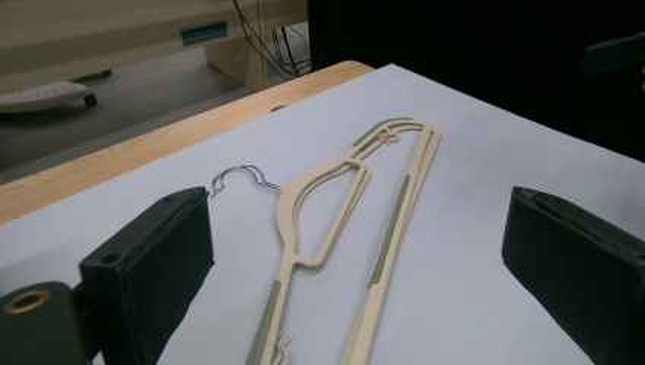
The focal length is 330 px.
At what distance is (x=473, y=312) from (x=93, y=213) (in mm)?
363

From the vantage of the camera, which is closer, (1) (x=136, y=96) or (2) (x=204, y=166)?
(2) (x=204, y=166)

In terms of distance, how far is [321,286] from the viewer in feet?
0.910

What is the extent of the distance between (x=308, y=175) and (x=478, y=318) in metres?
0.213

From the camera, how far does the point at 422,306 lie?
26.8 cm

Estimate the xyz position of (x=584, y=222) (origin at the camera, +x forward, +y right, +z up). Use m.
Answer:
(0.073, 0.058, -0.009)

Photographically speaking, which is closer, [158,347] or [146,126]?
[158,347]

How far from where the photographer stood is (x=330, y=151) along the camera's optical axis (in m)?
0.418

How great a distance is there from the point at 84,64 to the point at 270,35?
851mm

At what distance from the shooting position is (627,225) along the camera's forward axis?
34.1cm

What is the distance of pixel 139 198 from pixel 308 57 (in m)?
1.766

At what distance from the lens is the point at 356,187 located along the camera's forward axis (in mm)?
363

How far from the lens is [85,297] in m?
0.060

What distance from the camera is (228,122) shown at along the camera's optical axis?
496mm

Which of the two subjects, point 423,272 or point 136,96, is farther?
point 136,96

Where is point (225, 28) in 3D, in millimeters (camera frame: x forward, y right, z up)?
(1452, -429, 682)

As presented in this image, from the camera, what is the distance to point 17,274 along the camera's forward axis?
273mm
